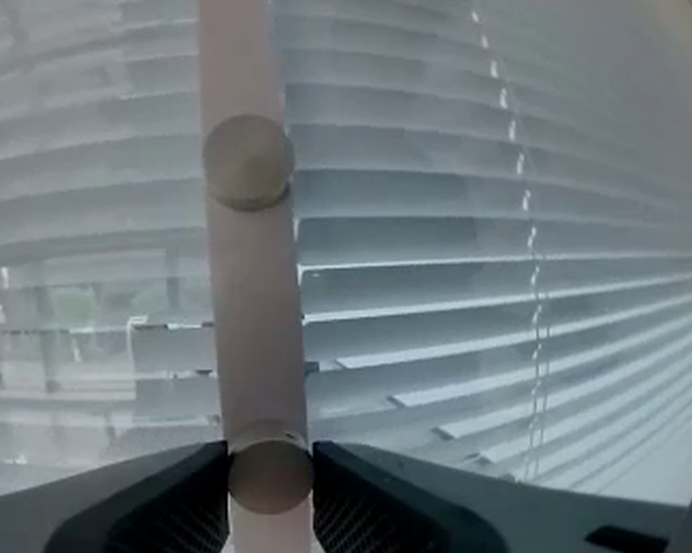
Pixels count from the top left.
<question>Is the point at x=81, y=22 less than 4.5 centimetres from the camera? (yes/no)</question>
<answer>no</answer>
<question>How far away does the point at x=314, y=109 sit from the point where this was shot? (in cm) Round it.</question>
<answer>14</answer>
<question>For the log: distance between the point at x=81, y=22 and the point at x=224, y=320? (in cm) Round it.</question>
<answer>17</answer>
